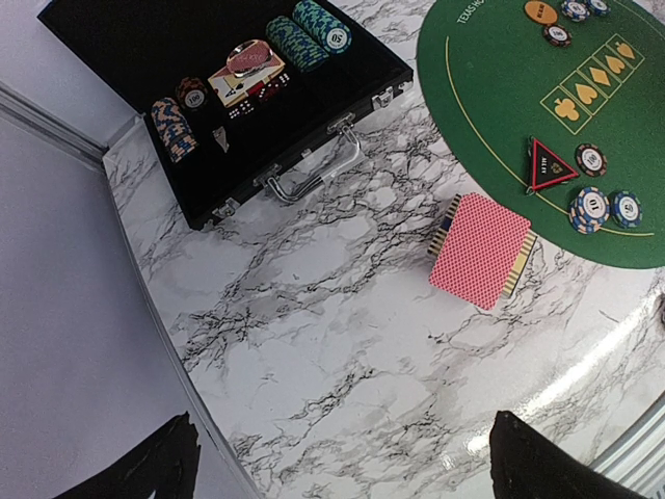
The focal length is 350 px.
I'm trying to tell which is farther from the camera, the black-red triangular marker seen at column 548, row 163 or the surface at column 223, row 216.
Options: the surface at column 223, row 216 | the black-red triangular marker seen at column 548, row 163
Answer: the surface at column 223, row 216
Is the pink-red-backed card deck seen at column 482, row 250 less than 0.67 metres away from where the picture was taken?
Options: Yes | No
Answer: Yes
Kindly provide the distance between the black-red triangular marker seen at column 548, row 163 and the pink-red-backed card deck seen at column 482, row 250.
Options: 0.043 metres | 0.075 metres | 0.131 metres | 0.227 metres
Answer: 0.131 metres
